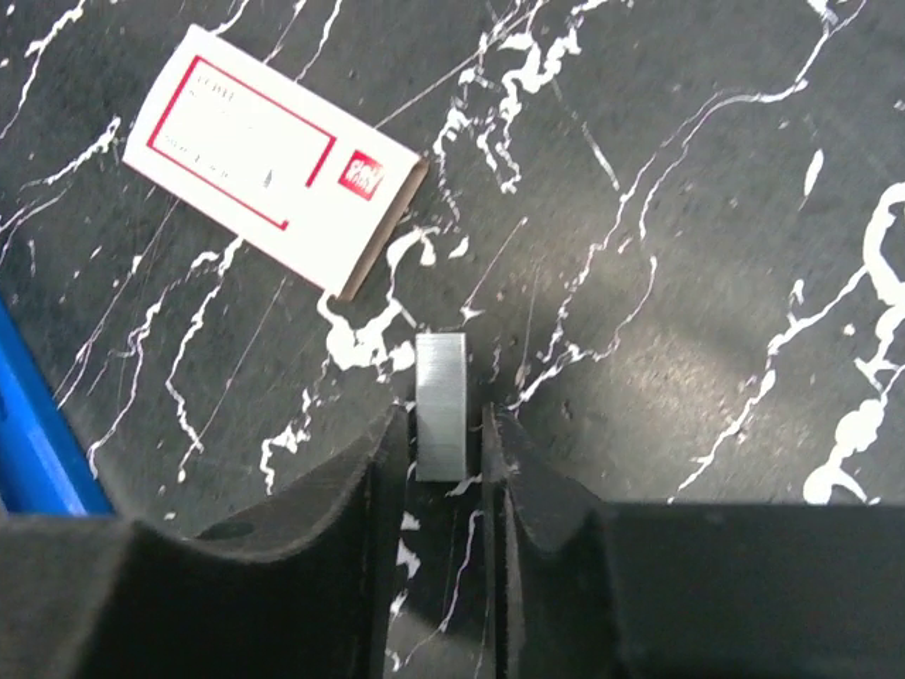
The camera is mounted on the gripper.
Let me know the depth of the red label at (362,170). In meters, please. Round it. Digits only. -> 0.15
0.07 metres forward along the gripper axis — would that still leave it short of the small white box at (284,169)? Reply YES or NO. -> NO.
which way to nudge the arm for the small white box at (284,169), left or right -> left
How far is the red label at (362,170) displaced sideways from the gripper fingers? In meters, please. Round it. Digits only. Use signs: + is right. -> -0.02
